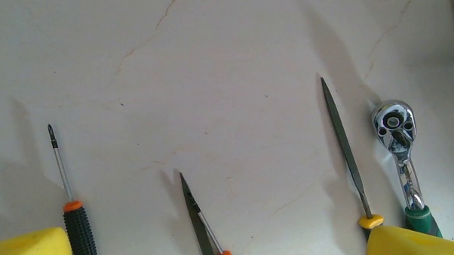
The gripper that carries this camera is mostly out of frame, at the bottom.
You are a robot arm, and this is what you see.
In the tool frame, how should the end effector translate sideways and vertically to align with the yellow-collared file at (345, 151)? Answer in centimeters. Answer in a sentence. It's 10 cm to the right and 4 cm down in the gripper's frame.
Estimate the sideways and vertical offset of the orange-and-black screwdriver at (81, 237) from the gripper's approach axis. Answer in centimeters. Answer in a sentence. It's 8 cm to the left and 6 cm down in the gripper's frame.
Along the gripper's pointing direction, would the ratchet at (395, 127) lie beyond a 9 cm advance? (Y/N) Y.
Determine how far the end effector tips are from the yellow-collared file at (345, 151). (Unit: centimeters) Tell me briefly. 17 cm away.
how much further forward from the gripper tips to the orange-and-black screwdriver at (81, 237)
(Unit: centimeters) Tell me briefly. I'd say 6 cm.
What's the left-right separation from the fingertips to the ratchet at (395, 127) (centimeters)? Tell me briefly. Best guess: 13 cm to the right.
